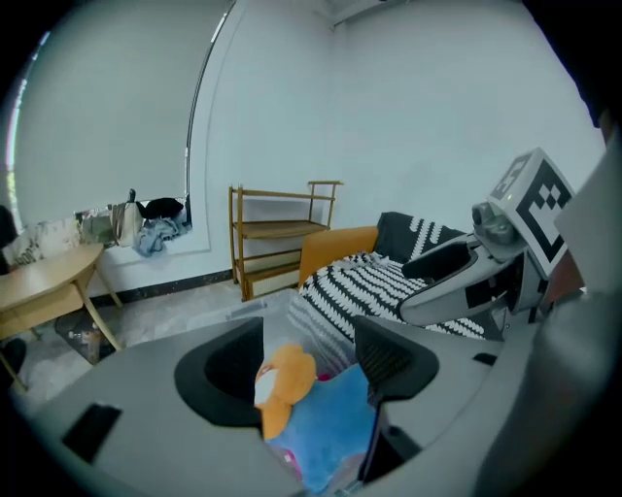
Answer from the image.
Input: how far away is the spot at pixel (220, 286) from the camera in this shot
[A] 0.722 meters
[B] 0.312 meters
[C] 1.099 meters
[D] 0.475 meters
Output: [C]
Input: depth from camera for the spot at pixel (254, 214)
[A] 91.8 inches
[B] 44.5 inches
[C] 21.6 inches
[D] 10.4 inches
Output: [B]
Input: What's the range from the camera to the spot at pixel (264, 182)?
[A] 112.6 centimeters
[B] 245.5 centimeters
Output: [A]
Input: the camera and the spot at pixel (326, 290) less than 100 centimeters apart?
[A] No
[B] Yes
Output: [B]
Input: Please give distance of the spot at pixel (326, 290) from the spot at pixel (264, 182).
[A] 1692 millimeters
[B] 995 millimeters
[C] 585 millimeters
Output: [B]
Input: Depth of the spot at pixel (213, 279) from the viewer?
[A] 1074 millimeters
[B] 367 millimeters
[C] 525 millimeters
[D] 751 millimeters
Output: [A]
